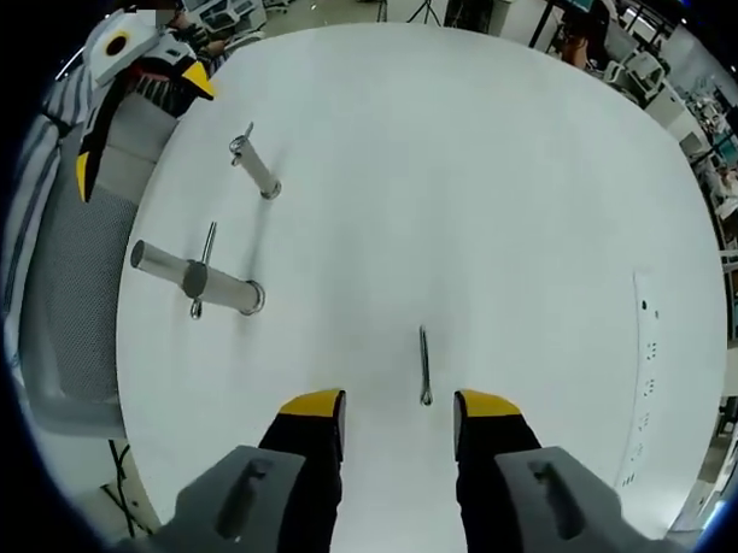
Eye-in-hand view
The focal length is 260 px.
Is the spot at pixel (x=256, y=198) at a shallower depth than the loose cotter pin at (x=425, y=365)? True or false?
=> False.
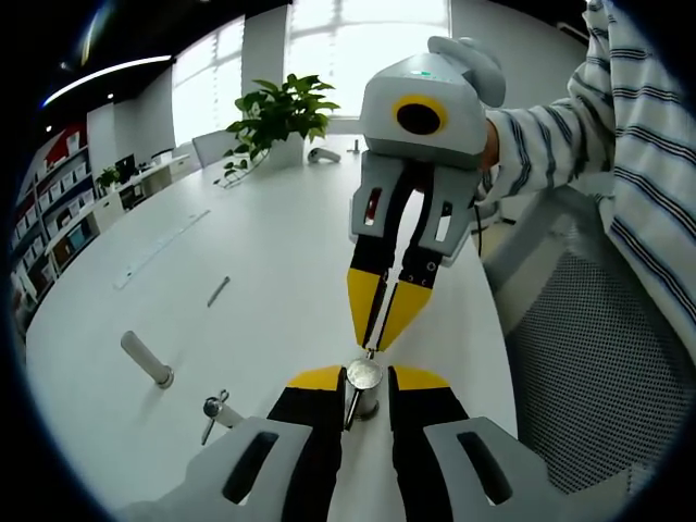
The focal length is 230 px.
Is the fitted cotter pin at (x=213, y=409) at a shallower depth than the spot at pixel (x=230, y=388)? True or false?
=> True.
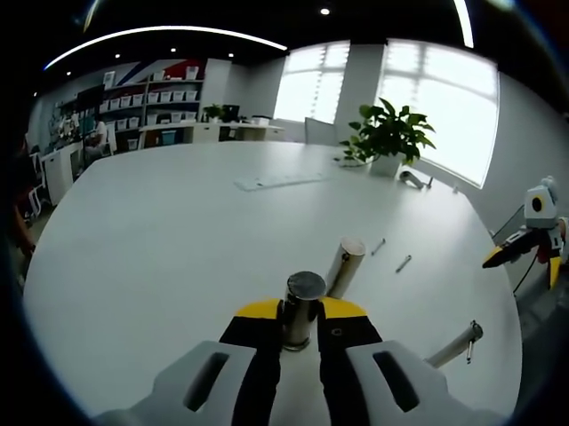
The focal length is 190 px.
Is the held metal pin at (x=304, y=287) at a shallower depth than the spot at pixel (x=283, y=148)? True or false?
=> True.
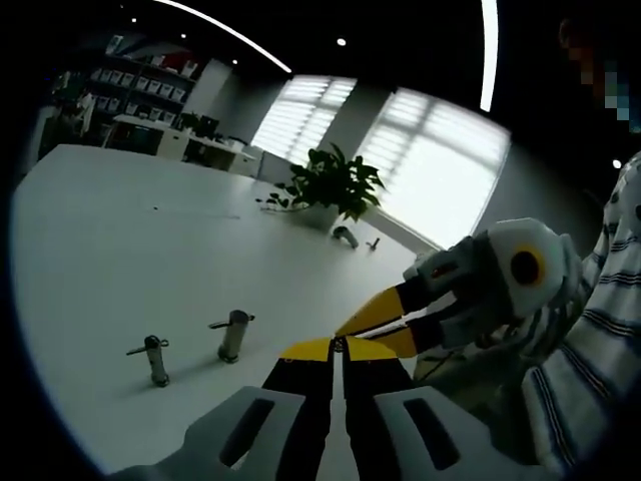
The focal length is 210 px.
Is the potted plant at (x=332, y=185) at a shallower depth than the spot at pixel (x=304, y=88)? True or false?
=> True.
